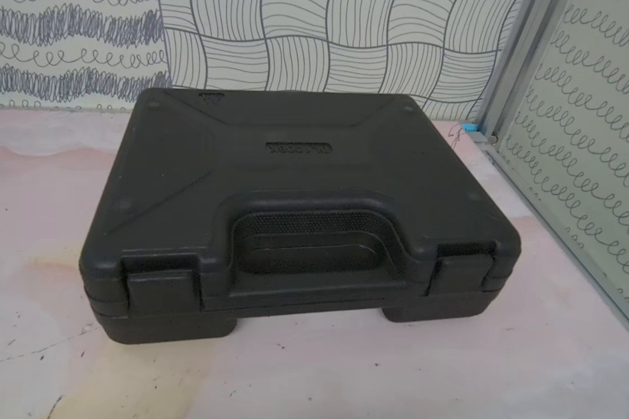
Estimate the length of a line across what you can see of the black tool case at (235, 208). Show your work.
Physical span ≈ 22.4 cm
Opposite edges: (92, 220), (482, 188)
Span in the image = sqrt((482 - 92)^2 + (220 - 188)^2) = 391 px
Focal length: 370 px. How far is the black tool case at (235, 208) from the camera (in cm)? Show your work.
Depth = focal length * physical span / span in the image = 370 * 22.4 / 391 = 21.2 cm
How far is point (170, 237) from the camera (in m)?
0.182
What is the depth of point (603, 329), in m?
0.248
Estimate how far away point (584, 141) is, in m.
0.375
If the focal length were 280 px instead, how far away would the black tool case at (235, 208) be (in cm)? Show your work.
Depth = focal length * physical span / span in the image = 280 * 22.4 / 391 = 16.0 cm
